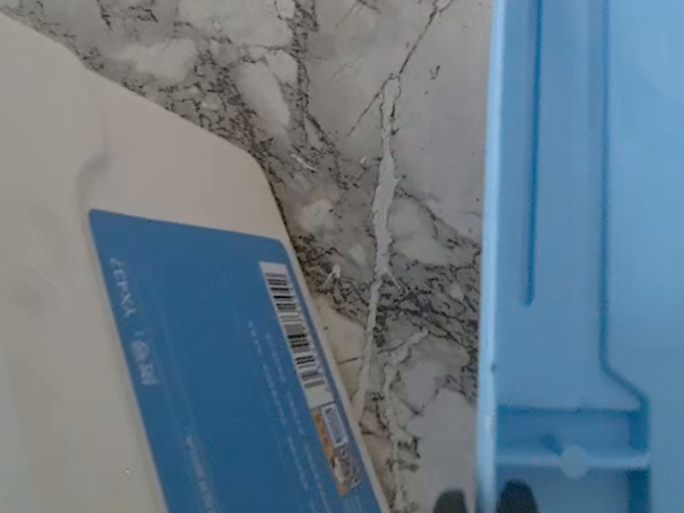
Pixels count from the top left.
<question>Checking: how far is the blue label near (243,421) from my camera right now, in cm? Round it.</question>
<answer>20</answer>
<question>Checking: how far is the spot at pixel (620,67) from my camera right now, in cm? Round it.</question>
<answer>10</answer>
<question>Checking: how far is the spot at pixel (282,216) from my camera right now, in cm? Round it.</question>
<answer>29</answer>
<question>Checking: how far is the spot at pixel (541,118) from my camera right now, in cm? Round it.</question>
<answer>10</answer>
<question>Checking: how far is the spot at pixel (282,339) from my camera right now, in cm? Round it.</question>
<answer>24</answer>
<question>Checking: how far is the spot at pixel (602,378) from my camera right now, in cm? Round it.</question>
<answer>10</answer>
